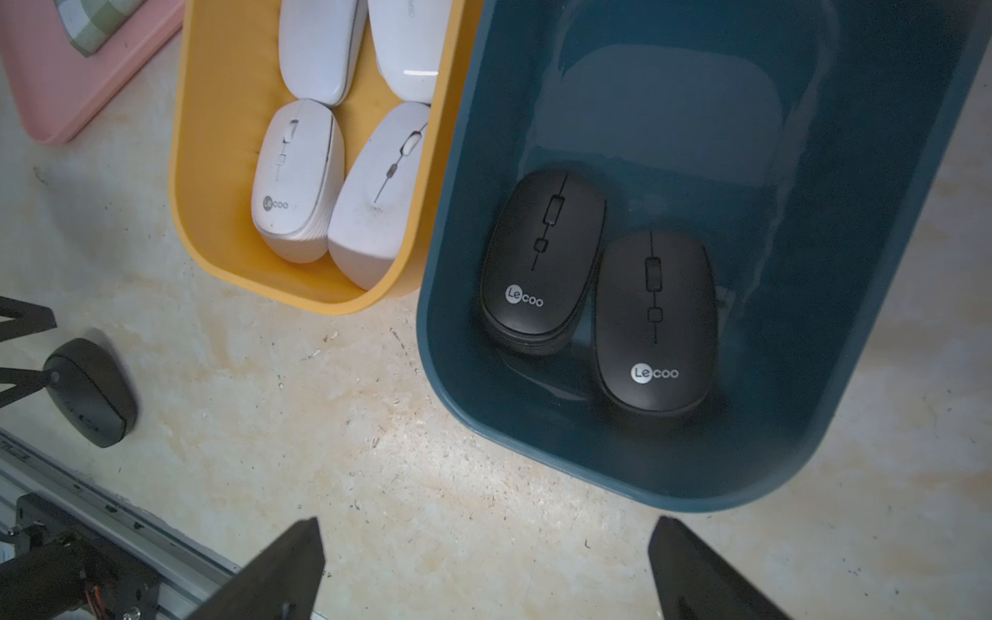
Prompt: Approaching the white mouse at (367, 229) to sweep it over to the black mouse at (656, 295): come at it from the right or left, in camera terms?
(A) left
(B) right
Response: A

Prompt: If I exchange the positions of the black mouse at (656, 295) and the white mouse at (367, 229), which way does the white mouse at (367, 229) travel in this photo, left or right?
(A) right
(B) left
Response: A

